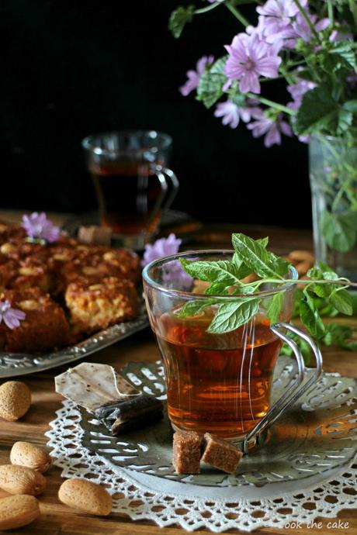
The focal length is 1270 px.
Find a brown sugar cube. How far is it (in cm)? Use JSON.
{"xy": [186, 452], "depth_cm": 65.1}
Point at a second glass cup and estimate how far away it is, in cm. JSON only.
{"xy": [130, 181], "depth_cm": 105.4}
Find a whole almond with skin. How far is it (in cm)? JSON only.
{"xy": [85, 496], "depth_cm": 63.7}
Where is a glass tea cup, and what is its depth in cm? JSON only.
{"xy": [222, 359], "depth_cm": 68.0}
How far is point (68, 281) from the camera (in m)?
0.893
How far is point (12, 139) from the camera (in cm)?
121.7
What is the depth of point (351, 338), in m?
0.861
